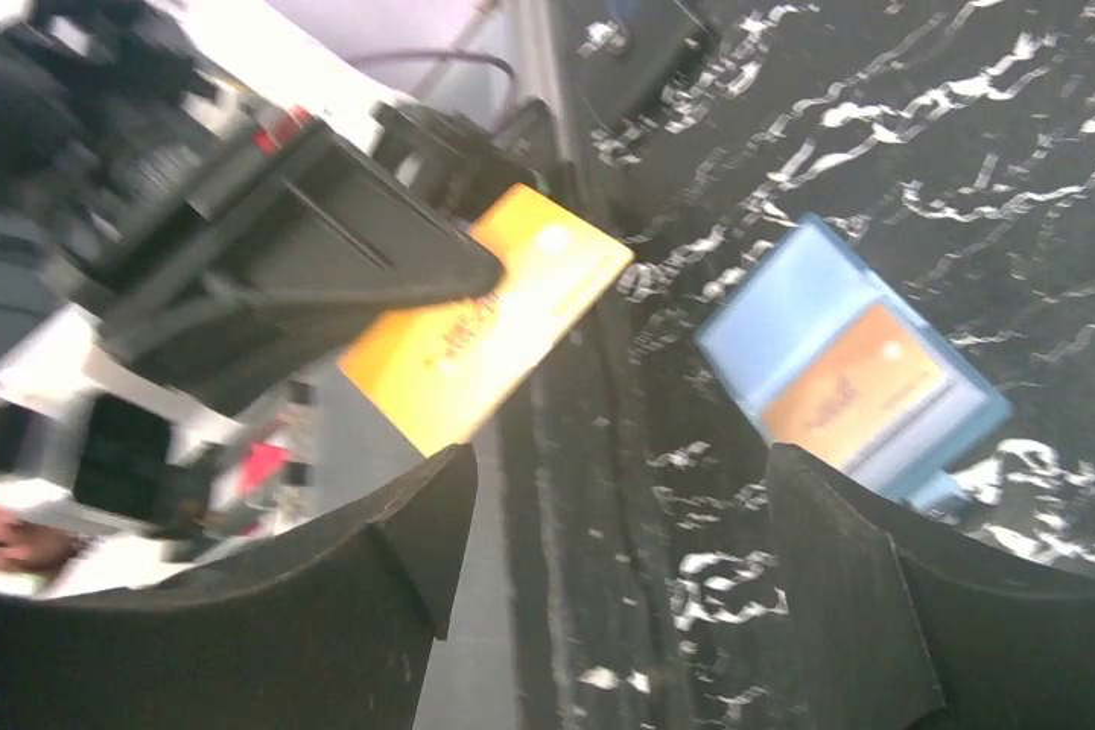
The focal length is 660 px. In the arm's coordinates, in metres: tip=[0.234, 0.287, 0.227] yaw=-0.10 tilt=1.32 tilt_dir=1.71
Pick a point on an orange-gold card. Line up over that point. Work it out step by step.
Orange-gold card: at (437, 364)
Spot straight below the gripper: (937, 529)
Gap right in the picture ≈ -0.068 m
Gap up in the picture ≈ 0.037 m
Picture right, in the arm's axes = (cos(yaw), sin(yaw)) = (cos(-0.10), sin(-0.10)) = (0.995, -0.100)
Picture up, in the arm's axes = (-sin(yaw), cos(yaw)) = (0.100, 0.995)
Move = gap right × picture right + gap up × picture up = -0.068 × (0.995, -0.100) + 0.037 × (0.100, 0.995) = (-0.064, 0.044) m
New position = tip + move = (0.234, 0.287) + (-0.064, 0.044) = (0.170, 0.331) m
Length of the move = √((-0.064)² + 0.044²) = 0.078 m
Lined up to begin with (within 0.02 m)? 0.078 ≥ 0.02, so no
